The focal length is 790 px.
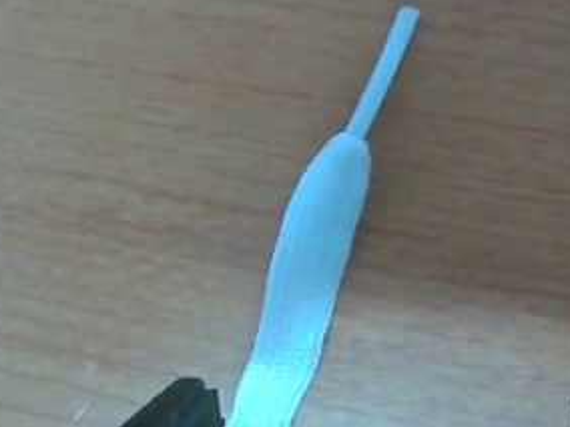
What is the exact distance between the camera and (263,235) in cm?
11.8

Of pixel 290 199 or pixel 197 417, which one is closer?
pixel 197 417

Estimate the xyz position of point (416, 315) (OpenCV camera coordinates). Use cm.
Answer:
(1.9, 1.5, 11.5)

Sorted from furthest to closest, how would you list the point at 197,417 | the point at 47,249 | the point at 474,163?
1. the point at 47,249
2. the point at 474,163
3. the point at 197,417

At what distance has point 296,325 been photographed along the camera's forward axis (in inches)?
4.72

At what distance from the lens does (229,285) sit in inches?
4.79

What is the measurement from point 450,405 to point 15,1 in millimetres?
89

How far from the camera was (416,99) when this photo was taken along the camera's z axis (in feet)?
0.355

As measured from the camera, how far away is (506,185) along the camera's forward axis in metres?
0.107

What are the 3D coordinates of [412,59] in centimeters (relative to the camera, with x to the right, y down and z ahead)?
(1.8, -2.2, 10.7)

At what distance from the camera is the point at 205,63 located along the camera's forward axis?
0.115 metres

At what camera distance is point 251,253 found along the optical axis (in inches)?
4.71

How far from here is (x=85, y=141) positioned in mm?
123

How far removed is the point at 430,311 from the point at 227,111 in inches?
1.63

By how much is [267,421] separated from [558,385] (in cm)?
4.4

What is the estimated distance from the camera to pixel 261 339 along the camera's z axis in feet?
0.400

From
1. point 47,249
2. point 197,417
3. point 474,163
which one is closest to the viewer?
point 197,417

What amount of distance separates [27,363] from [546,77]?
0.303ft

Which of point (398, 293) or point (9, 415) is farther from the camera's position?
point (9, 415)

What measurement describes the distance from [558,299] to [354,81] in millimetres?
42

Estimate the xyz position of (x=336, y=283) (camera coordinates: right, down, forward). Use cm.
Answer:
(0.8, 1.0, 11.7)

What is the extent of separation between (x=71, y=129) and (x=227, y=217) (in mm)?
28
